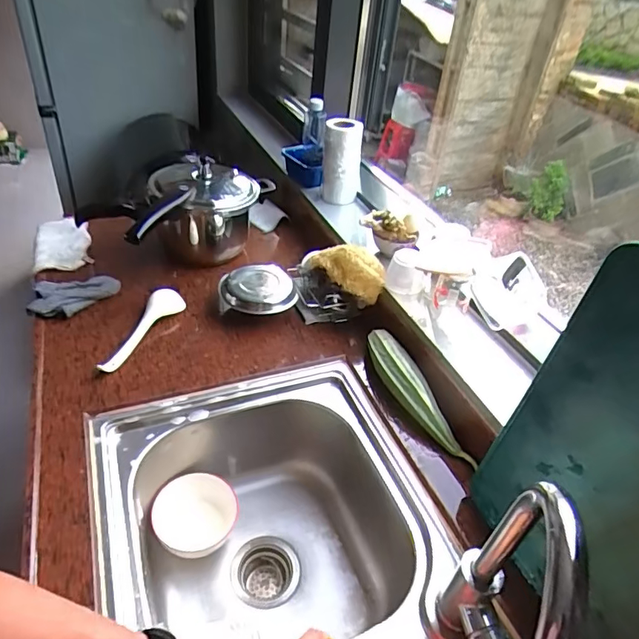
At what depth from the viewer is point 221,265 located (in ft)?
3.516

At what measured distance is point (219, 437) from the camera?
0.820m

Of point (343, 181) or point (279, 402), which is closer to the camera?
point (279, 402)

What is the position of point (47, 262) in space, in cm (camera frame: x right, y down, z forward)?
(-55.8, -11.6, 99.7)

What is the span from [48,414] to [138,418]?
125 mm

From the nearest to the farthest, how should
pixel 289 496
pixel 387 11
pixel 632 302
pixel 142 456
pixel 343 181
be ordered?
pixel 632 302 < pixel 142 456 < pixel 289 496 < pixel 343 181 < pixel 387 11

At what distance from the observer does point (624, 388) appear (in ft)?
1.550

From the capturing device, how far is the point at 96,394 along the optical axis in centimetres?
75.3

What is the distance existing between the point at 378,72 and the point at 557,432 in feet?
3.895

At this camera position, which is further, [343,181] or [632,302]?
[343,181]

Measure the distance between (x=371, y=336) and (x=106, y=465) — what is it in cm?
47.0

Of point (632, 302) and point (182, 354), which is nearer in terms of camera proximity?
point (632, 302)

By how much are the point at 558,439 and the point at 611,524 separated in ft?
0.306

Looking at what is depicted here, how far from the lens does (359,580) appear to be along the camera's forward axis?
788 millimetres

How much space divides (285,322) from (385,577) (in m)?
0.464

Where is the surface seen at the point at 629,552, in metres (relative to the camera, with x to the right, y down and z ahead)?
(0.305, 0.229, 0.479)

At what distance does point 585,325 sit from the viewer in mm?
497

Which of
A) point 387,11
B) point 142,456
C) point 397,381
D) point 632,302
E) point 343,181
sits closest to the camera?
point 632,302

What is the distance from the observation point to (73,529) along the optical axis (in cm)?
58.8

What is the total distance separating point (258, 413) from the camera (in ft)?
2.668

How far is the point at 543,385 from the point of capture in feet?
1.805

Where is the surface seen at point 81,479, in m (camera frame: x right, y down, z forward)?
(-0.312, 0.210, 0.639)

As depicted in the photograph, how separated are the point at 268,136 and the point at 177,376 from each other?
54.02 inches
